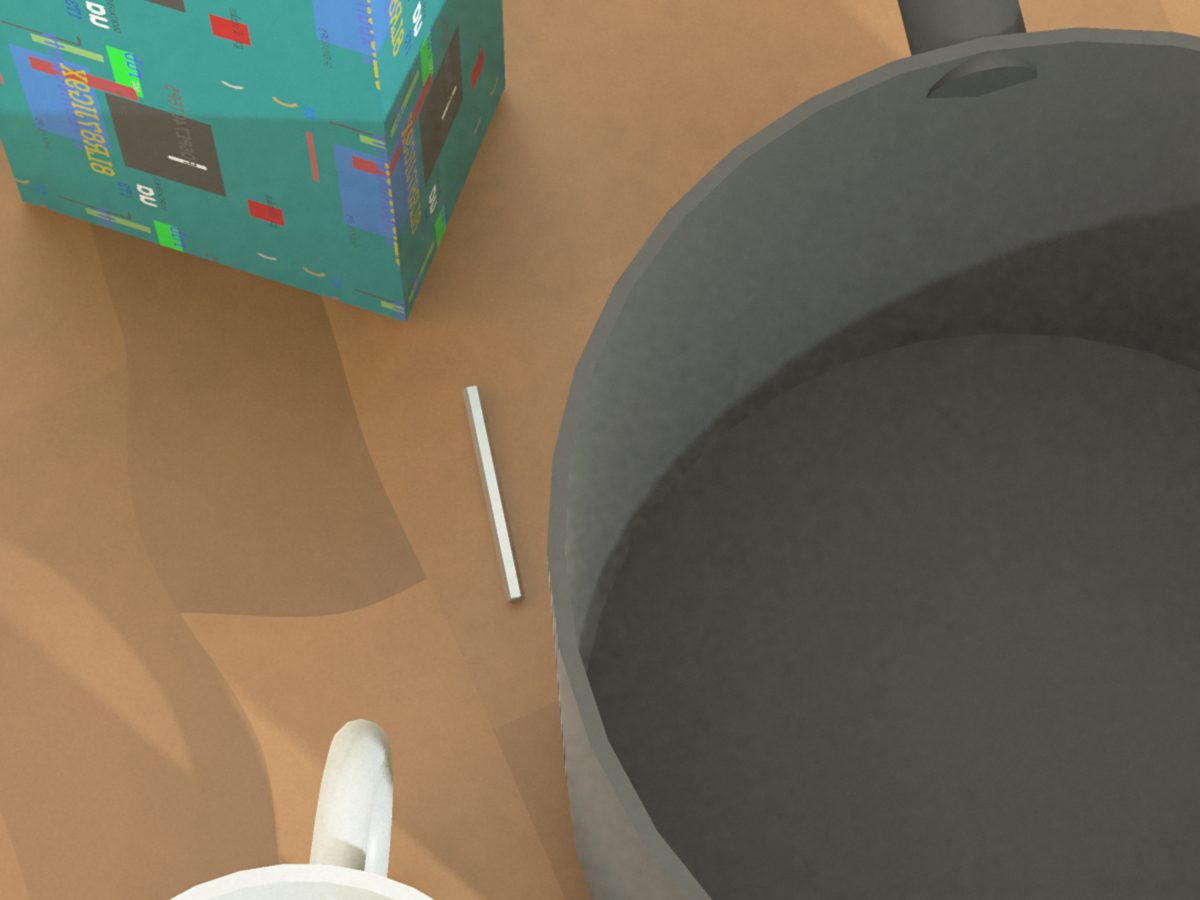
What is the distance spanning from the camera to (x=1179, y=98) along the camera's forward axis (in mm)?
523

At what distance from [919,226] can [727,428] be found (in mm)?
66

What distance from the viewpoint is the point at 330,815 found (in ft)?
1.630

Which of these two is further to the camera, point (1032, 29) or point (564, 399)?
point (1032, 29)

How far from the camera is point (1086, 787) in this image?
567 mm

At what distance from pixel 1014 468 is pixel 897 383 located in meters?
0.031

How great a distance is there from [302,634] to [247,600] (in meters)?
0.014

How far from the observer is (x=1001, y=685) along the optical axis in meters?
0.576

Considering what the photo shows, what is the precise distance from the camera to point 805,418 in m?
0.600

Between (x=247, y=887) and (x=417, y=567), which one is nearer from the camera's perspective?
(x=247, y=887)

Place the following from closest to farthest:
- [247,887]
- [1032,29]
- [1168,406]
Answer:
[247,887], [1168,406], [1032,29]

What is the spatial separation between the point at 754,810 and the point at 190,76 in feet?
0.602

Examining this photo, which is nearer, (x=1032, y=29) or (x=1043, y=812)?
(x=1043, y=812)

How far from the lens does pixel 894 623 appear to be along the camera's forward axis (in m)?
0.581

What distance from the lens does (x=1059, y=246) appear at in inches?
22.64

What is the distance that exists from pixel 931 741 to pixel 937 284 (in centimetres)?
9.5

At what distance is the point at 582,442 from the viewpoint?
487mm

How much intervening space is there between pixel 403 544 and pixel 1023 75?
0.547 feet

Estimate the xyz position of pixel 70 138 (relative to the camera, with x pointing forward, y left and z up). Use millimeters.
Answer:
(588, 111, 65)

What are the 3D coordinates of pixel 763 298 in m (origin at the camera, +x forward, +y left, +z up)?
(0.554, -0.032, 0.030)

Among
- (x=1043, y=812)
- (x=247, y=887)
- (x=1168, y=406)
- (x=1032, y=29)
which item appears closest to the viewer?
(x=247, y=887)

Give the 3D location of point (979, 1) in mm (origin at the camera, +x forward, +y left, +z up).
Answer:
(512, -69, 82)

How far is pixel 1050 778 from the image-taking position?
0.567m
